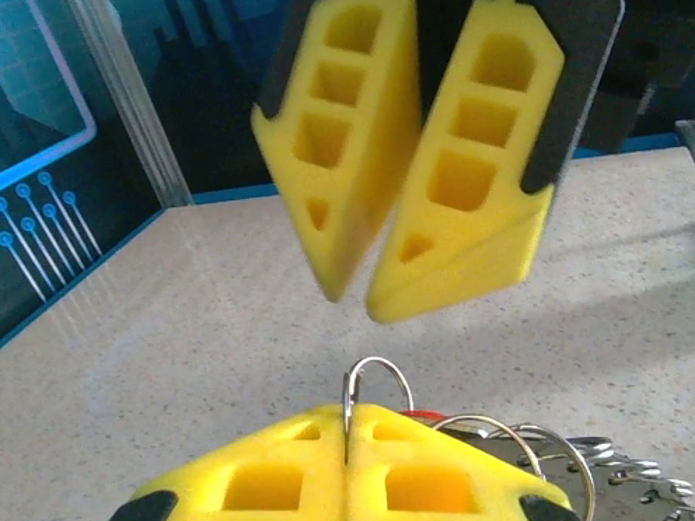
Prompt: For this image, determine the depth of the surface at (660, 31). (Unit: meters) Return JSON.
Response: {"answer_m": 0.118}

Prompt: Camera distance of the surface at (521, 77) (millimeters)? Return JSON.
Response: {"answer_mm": 100}

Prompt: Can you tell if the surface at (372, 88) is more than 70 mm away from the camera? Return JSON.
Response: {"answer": true}

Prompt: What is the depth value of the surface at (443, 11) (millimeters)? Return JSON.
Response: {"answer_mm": 129}

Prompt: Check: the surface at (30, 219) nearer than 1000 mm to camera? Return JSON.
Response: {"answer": true}

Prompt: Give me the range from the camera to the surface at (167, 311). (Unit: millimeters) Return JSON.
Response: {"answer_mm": 568}

